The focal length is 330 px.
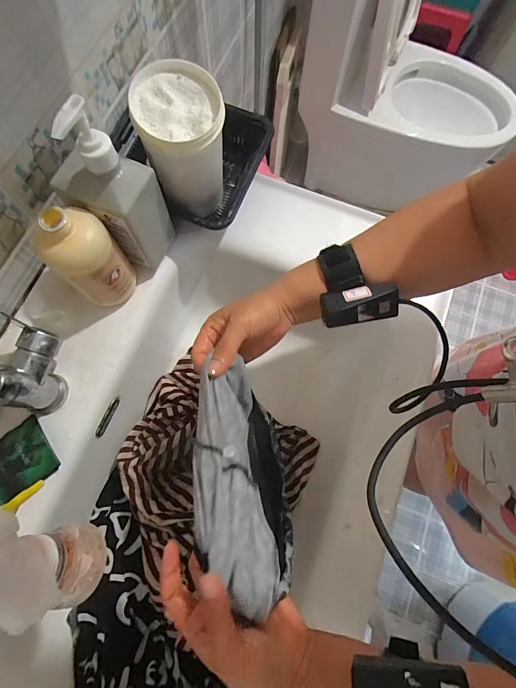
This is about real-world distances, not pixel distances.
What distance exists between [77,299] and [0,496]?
0.242m

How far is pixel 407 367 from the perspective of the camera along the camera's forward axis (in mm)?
529

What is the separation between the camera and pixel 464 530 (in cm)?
63.0

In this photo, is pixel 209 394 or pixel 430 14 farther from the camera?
pixel 430 14

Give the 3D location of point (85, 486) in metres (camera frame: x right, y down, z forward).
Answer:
(-0.244, 0.201, 0.473)

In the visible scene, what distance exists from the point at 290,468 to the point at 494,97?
127.8cm

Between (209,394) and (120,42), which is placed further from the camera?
(120,42)

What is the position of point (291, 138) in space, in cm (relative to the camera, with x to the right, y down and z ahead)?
(12.5, -77.5, 126.1)

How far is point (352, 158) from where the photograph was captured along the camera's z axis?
1.113 metres

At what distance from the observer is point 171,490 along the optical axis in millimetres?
452

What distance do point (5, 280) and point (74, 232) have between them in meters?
0.119

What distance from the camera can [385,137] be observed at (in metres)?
1.012

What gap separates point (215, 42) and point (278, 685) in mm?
891

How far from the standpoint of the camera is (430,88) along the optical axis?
1059 mm

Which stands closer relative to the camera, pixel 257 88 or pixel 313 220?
pixel 313 220

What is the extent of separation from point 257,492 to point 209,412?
0.300 feet

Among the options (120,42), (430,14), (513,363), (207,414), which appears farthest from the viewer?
(430,14)

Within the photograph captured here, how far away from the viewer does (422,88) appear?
106.1 cm

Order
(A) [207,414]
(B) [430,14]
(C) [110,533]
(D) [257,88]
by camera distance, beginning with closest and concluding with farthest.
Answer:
(A) [207,414]
(C) [110,533]
(D) [257,88]
(B) [430,14]

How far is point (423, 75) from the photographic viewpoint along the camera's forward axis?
107.5 cm

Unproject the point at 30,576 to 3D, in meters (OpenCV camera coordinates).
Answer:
(-0.098, 0.101, 0.145)

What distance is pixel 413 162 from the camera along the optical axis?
109.4 cm

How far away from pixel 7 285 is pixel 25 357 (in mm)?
91
